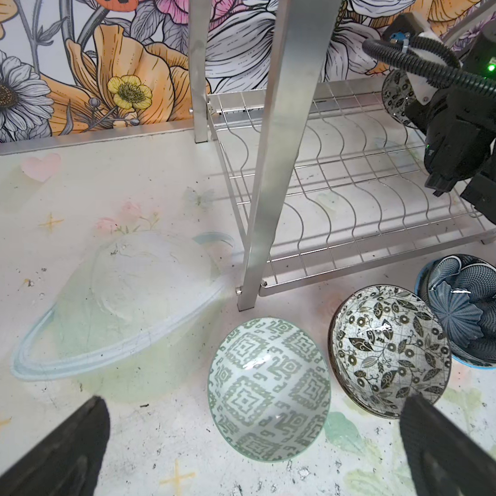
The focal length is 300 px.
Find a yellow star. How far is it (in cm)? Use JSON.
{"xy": [177, 478], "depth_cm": 29.5}
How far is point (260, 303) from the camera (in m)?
0.381
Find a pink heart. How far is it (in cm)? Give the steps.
Position in the image: (40, 166)
Endpoints: (24, 171), (59, 165)
Size in the image = sqrt((59 - 24)^2 + (171 - 165)^2) = 36 px
Actual size ≈ 4.8 cm
Depth = focal length * actual size / size in the image = 300 * 4.8 / 36 = 40.0 cm
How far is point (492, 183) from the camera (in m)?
0.264
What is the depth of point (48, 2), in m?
0.345
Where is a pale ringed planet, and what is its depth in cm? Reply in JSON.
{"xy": [116, 311], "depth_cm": 35.8}
